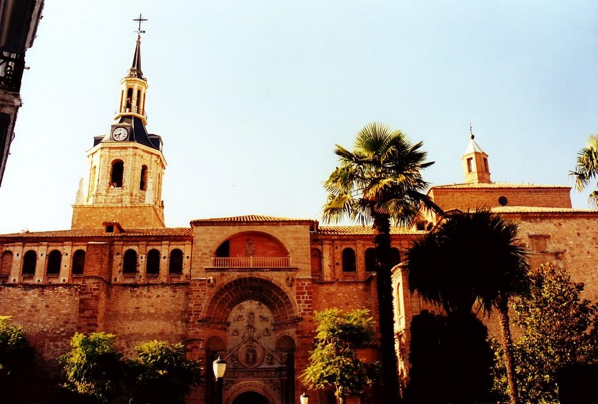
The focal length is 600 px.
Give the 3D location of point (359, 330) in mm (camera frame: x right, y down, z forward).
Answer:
(2565, 5440, 25484)

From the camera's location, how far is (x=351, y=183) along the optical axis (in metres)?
18.3

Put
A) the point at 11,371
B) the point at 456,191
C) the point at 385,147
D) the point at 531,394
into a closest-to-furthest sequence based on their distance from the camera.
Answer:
the point at 385,147 < the point at 531,394 < the point at 11,371 < the point at 456,191

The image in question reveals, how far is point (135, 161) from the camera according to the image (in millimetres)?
41969

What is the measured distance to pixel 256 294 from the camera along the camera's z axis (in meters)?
30.9

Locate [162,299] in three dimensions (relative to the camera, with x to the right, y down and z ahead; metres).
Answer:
(-6.94, 4.93, 30.42)

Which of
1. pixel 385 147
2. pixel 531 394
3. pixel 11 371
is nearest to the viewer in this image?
pixel 385 147

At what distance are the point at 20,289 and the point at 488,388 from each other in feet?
76.5

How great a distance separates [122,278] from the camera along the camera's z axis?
102ft

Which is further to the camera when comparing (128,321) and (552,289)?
(128,321)

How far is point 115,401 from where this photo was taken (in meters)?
27.9

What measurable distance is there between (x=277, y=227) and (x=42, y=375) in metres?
13.3

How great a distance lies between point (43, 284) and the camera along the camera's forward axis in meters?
30.4

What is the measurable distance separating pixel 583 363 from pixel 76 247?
24353mm

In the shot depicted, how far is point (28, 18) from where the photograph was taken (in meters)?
10.5

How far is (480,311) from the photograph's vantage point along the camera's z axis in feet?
96.0

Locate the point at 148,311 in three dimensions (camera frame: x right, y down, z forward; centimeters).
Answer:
(-756, 550, 3017)

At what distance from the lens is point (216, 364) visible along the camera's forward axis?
52.6ft

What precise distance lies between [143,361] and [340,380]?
26.8ft

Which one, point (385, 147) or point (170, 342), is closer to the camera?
point (385, 147)

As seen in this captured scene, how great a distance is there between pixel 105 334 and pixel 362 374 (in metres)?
12.0

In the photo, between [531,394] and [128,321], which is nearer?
[531,394]

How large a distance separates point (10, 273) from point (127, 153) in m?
13.6
